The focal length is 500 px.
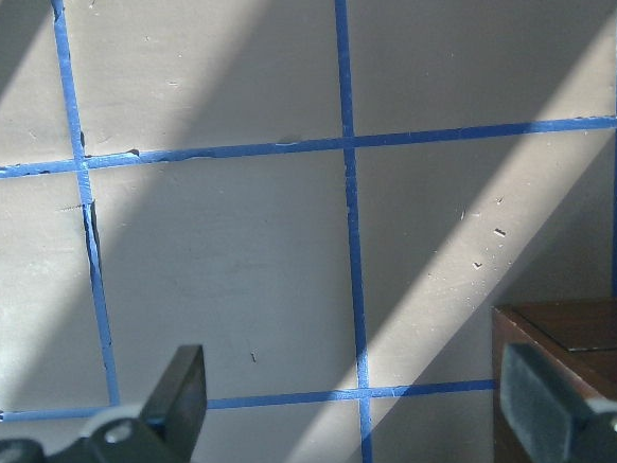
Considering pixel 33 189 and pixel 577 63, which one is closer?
pixel 577 63

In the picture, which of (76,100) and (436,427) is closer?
(76,100)

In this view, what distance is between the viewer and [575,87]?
0.418 meters

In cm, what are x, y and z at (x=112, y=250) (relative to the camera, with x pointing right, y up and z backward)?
(-17.7, -1.7, -45.2)

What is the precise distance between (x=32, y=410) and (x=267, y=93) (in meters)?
0.374

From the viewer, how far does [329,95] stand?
425mm

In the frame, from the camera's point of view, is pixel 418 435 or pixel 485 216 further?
pixel 418 435

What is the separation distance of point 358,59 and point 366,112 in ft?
0.146

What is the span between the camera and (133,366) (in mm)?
470

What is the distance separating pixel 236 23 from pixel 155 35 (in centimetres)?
7.0

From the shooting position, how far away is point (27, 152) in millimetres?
438

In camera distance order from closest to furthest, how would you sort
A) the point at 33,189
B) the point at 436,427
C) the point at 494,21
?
the point at 494,21
the point at 33,189
the point at 436,427

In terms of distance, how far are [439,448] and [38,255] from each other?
0.417 m

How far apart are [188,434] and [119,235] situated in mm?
364

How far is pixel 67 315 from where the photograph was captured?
0.463m

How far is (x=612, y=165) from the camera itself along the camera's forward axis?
429 mm

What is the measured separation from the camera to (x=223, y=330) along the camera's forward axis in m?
0.462

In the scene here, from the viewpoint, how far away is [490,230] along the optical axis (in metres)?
0.440

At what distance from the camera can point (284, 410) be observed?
47.4cm

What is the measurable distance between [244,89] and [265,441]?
0.330 m

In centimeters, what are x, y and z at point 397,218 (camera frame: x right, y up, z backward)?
(7.9, 1.1, -44.1)

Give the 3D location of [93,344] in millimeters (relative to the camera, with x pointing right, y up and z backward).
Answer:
(-201, -106, -467)

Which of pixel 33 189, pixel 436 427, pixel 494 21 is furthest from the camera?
pixel 436 427
